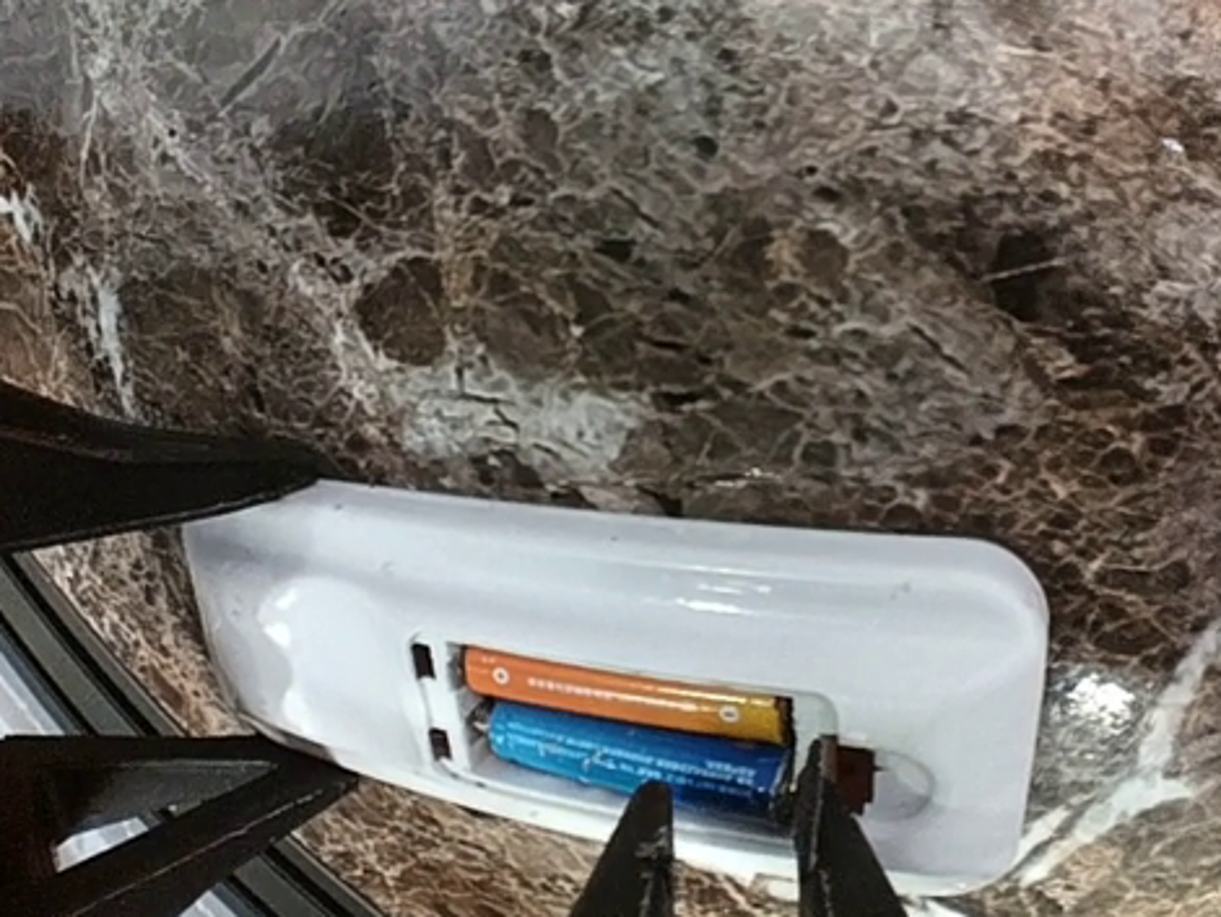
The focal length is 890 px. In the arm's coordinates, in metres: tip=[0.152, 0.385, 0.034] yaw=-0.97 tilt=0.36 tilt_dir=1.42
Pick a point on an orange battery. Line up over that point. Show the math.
Orange battery: pixel (606, 694)
Spot straight below the gripper: (786, 707)
Gap right in the image: about -0.018 m
Gap up in the image: about 0.011 m
Image right, in the arm's axes = (cos(yaw), sin(yaw)) = (cos(-0.97), sin(-0.97)) = (0.565, -0.825)
Image up, in the arm's axes = (-sin(yaw), cos(yaw)) = (0.825, 0.565)
Move = gap right * image right + gap up * image up = -0.018 * (0.565, -0.825) + 0.011 * (0.825, 0.565) = (-0.001, 0.021) m
New position = tip + move = (0.152, 0.385) + (-0.001, 0.021) = (0.151, 0.406) m
Distance to move = sqrt((-0.001)^2 + 0.021^2) = 0.021 m
Lined up before the move (within 0.02 m)? 0.021 >= 0.02, so no
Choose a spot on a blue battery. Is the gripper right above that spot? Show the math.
Blue battery: pixel (616, 752)
Spot straight below the gripper: (786, 707)
Gap right in the image: about -0.017 m
Gap up in the image: about 0.002 m
Image right, in the arm's axes = (cos(yaw), sin(yaw)) = (cos(-0.97), sin(-0.97)) = (0.565, -0.825)
Image up, in the arm's axes = (-sin(yaw), cos(yaw)) = (0.825, 0.565)
Move = gap right * image right + gap up * image up = -0.017 * (0.565, -0.825) + 0.002 * (0.825, 0.565) = (-0.008, 0.015) m
New position = tip + move = (0.152, 0.385) + (-0.008, 0.015) = (0.144, 0.400) m
Distance to move = sqrt((-0.008)^2 + 0.015^2) = 0.017 m
Lined up (within 0.02 m)? 0.017 < 0.02, so yes
